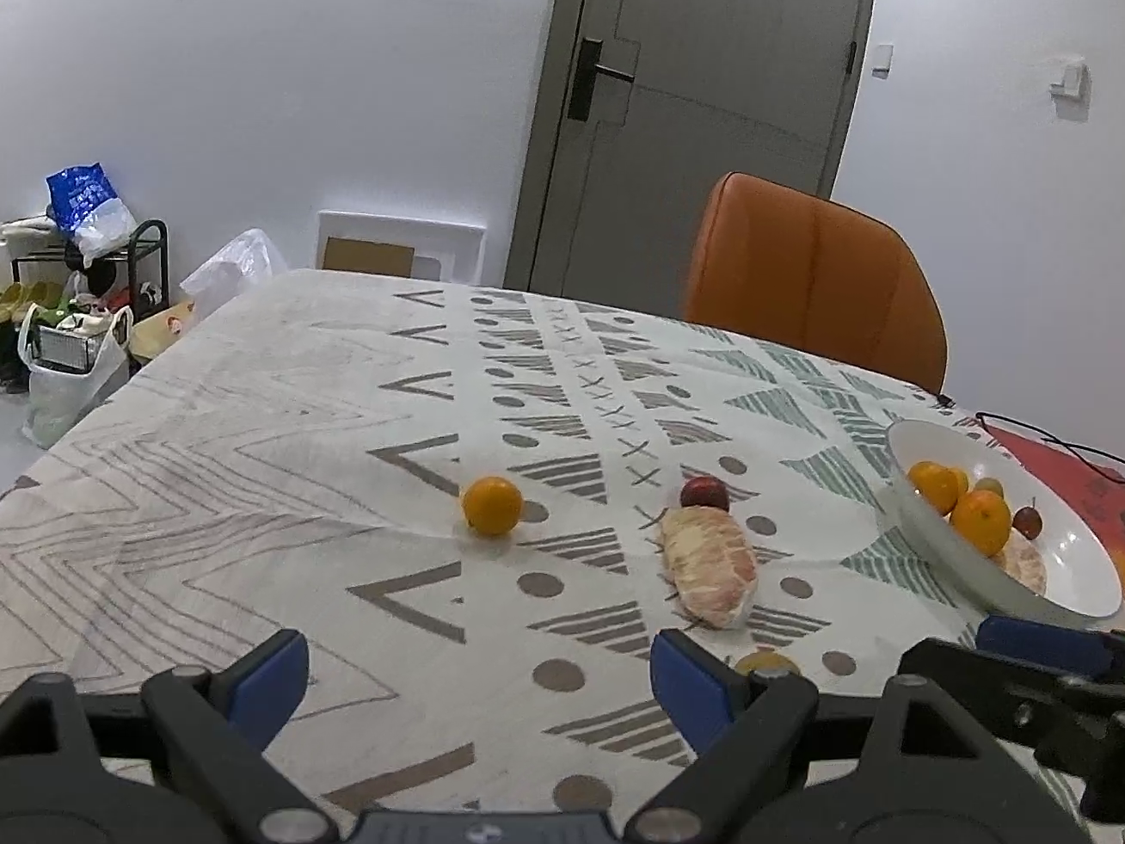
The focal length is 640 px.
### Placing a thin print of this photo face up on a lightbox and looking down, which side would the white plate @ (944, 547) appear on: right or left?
right

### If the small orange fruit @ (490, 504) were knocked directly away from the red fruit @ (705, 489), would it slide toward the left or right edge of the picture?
left

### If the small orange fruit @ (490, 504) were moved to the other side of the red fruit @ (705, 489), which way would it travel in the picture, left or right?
right

